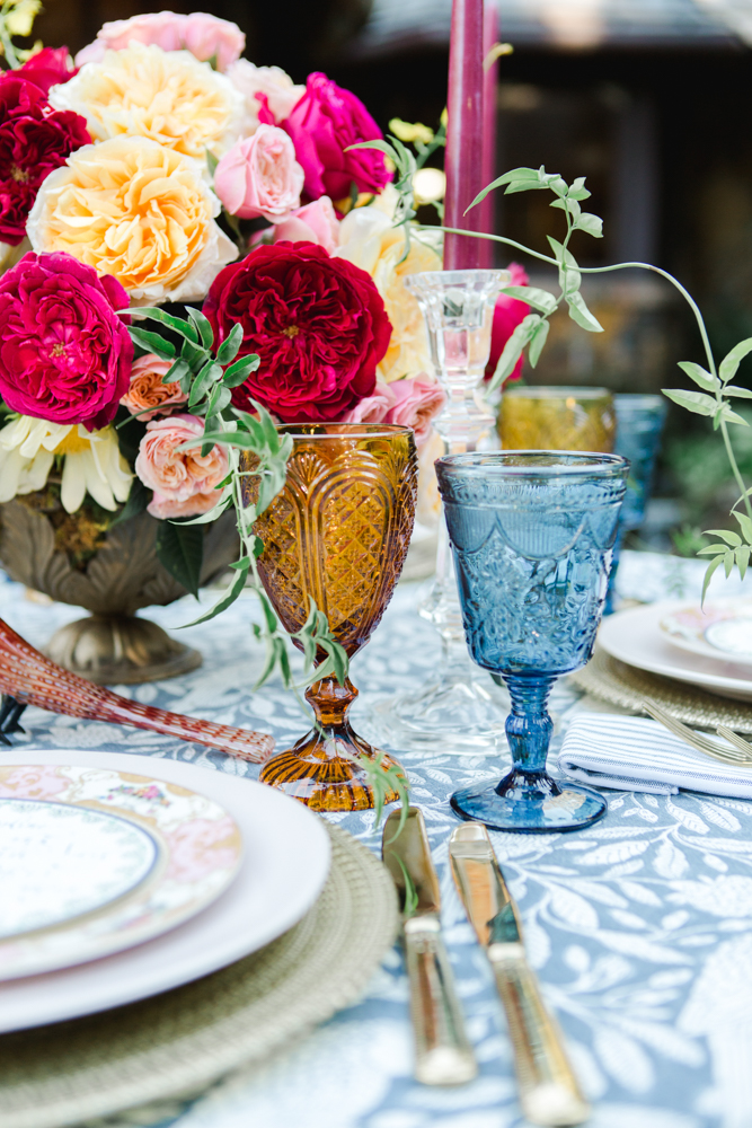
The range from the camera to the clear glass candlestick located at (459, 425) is 78.5 centimeters.
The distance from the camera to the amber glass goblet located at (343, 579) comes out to 67.5 centimeters.
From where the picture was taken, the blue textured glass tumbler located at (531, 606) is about 64.5 centimeters away.
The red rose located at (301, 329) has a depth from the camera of 72.1 centimeters.
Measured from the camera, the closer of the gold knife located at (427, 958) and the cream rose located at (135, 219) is the gold knife.
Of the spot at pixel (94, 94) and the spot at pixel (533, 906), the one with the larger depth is the spot at pixel (94, 94).
